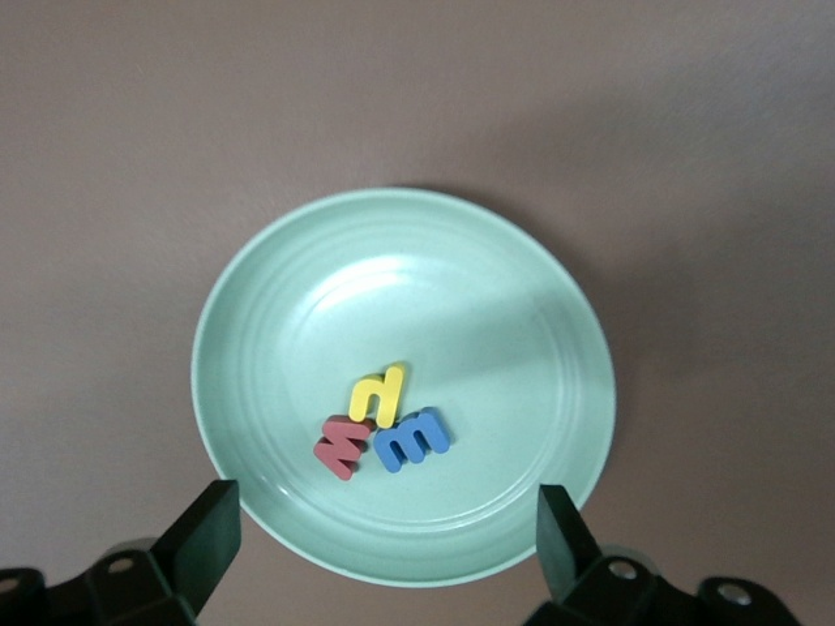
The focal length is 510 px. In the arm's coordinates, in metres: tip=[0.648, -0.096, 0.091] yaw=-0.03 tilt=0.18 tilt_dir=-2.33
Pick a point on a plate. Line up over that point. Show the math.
Plate: pixel (369, 279)
Where the gripper would land: (424, 399)
Error right in the image ≈ -0.025 m
Error up in the image ≈ 0.061 m
Image right, in the arm's axes = (cos(yaw), sin(yaw)) = (cos(-0.03), sin(-0.03)) = (1.000, -0.030)
Image up, in the arm's axes = (-sin(yaw), cos(yaw)) = (0.030, 1.000)
Move = error right · image right + error up · image up = -0.025 · (1.000, -0.030) + 0.061 · (0.030, 1.000) = (-0.023, 0.062) m
Goal = tip + move = (0.648, -0.096) + (-0.023, 0.062) = (0.625, -0.034) m
Distance to move = √((-0.023)² + 0.062²) = 0.066 m
Already lined up (within 0.02 m)? 0.066 ≥ 0.02, so no
